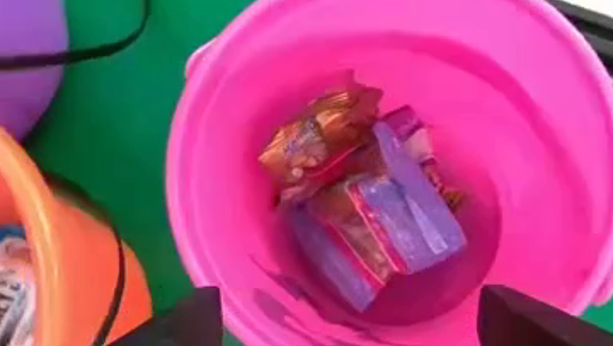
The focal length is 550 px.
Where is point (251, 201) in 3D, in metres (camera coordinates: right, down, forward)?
(-0.025, 0.013, 0.248)

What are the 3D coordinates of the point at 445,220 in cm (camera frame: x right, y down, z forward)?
(6.0, 2.1, 23.8)

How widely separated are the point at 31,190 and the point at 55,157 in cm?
16.9

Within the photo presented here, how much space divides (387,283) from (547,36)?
0.139 m

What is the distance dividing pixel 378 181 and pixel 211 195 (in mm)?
78

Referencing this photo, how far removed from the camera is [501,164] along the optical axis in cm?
25.0

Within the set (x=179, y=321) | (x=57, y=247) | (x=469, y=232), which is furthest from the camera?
(x=469, y=232)

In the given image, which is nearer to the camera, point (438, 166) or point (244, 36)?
point (244, 36)

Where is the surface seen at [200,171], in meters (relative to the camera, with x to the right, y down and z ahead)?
(-0.039, 0.000, 0.203)

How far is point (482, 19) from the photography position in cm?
20.5

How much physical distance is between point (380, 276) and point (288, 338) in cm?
7.7

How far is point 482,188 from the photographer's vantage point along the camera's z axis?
0.272 meters

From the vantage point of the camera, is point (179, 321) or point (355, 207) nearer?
point (179, 321)

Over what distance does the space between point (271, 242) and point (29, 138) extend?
0.177 m

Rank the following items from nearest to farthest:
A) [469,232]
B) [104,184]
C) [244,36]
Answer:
1. [244,36]
2. [469,232]
3. [104,184]

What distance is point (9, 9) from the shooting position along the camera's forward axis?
0.898 feet

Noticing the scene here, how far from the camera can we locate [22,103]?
30.3cm

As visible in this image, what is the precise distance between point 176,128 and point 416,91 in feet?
0.384

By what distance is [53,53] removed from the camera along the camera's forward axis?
1.016 feet

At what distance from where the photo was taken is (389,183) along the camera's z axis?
0.812 feet

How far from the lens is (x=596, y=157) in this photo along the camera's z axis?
0.593ft

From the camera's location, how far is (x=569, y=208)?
19.7 centimetres
